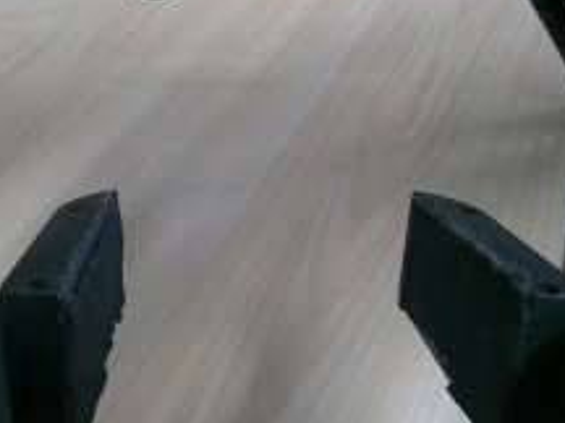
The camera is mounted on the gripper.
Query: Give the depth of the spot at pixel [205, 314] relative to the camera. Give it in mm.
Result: about 175 mm
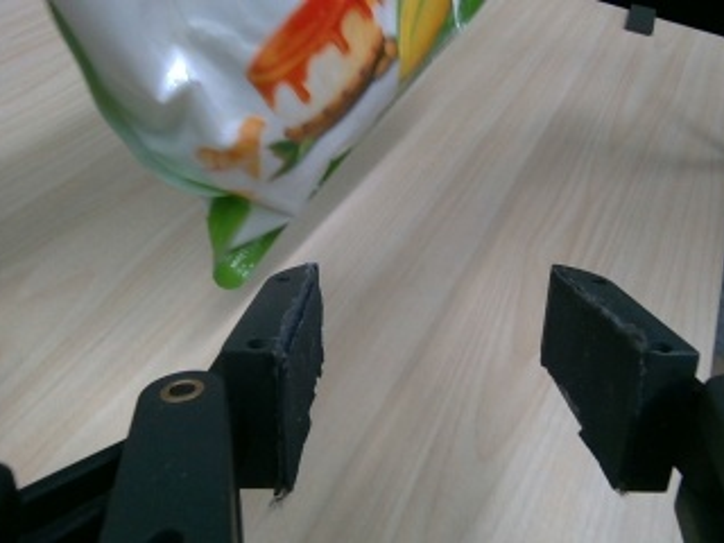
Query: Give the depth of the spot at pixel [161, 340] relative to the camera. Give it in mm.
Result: about 190 mm
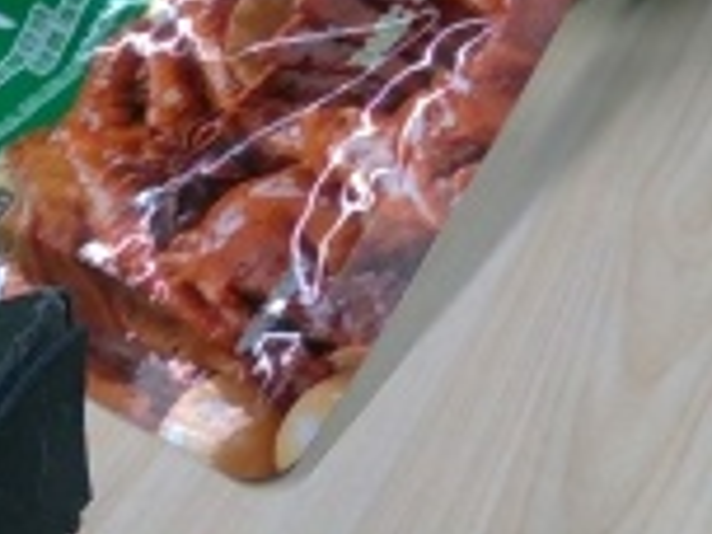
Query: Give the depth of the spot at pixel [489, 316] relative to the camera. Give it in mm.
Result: about 225 mm
